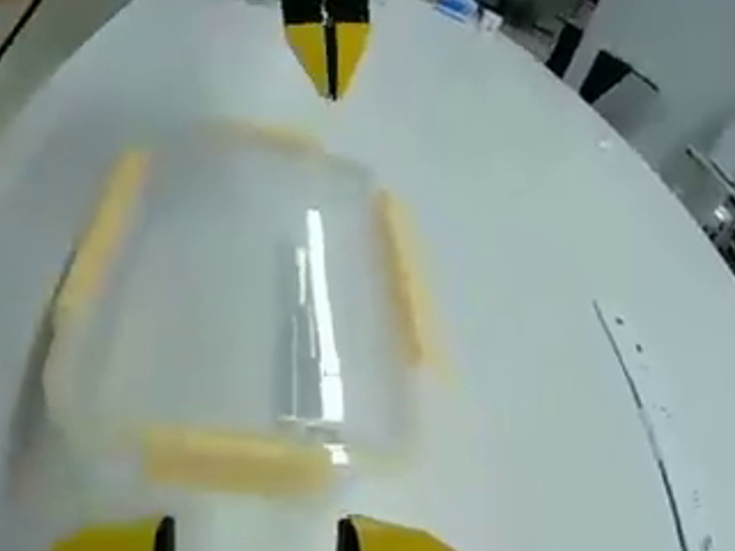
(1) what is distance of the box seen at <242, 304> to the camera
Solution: 291 millimetres.
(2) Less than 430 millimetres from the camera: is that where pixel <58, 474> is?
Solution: Yep.
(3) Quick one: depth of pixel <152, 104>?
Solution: 434 millimetres.
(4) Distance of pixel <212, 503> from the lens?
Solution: 198 millimetres.
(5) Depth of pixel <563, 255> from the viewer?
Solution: 500 millimetres.
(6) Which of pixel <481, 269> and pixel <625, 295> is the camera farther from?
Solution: Pixel <625, 295>.
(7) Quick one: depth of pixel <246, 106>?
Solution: 488 millimetres.
